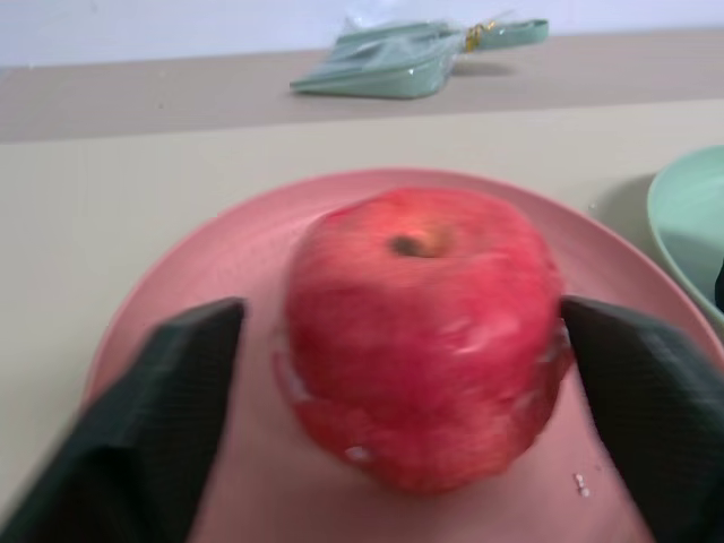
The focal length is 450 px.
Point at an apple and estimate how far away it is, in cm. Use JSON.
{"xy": [423, 367], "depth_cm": 8.3}
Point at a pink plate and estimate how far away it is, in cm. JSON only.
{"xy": [322, 494], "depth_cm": 10.2}
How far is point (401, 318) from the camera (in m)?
0.086
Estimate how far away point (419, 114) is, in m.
0.336
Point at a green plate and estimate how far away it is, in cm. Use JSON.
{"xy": [687, 189], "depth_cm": 22.2}
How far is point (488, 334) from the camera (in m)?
0.085
